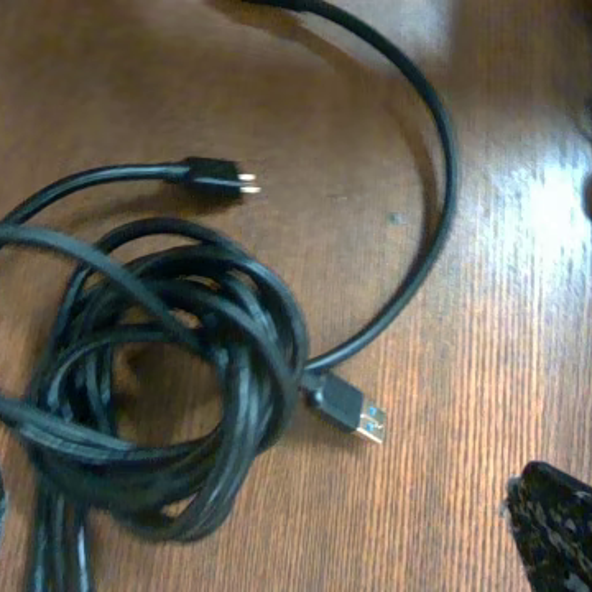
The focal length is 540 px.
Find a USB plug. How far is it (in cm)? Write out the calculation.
Location: (339, 402)
Edge pixels: (334, 423), (357, 389)
Span in the image = √((357 - 334)² + (423 - 389)²) = 41 px
True span ≈ 1.4 cm
Depth = focal length · true span / span in the image = 540 · 1.4 / 41 = 18.4 cm
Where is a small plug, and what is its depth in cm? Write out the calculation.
Location: (214, 178)
Edge pixels: (186, 172), (254, 182)
Span in the image = √((254 - 186)² + (182 - 172)²) = 69 px
True span ≈ 2.6 cm
Depth = focal length · true span / span in the image = 540 · 2.6 / 69 = 20.3 cm
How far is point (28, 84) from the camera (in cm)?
21.0
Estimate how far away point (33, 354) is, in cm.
19.3
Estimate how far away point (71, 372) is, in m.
0.175
